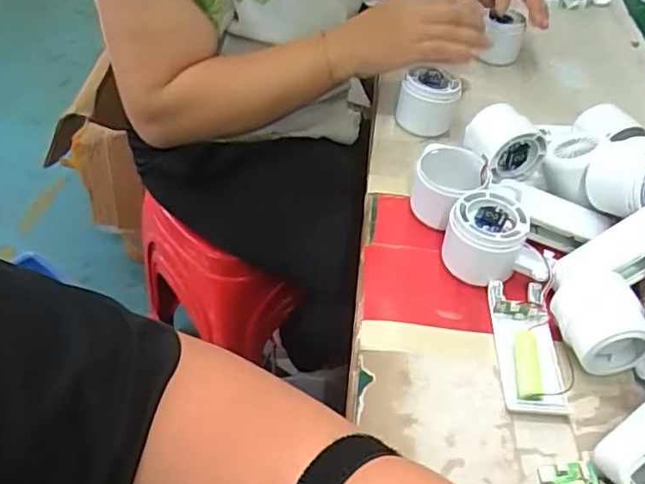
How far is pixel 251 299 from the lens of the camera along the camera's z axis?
2.748 ft

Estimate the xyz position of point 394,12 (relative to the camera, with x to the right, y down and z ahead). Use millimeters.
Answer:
(67, -214, 537)

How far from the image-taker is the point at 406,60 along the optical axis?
556 mm

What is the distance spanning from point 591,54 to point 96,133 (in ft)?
2.994

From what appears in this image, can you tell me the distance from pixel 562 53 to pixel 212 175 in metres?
0.468

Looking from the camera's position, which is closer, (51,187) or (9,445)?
(9,445)

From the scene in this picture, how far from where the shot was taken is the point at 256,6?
0.607 metres

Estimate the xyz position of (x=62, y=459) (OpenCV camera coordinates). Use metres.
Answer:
(-0.127, 0.106, 0.297)

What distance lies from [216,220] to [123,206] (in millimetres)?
536

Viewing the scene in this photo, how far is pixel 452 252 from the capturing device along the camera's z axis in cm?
43.2

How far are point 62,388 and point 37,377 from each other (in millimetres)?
17

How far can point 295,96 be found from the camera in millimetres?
577

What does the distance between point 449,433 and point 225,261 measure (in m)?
0.515

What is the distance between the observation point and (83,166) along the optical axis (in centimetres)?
122.5

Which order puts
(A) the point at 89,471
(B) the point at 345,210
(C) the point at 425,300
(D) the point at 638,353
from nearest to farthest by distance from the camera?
1. (A) the point at 89,471
2. (D) the point at 638,353
3. (C) the point at 425,300
4. (B) the point at 345,210

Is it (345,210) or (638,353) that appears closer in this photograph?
(638,353)

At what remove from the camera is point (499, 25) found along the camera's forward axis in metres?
0.659

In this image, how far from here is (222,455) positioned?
291 millimetres

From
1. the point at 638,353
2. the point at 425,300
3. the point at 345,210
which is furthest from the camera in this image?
the point at 345,210

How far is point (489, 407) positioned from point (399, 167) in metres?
0.251

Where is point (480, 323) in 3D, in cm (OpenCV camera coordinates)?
(11.2, 5.8, 41.1)

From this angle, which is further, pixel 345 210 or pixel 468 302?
pixel 345 210

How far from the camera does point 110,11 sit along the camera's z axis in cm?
53.2
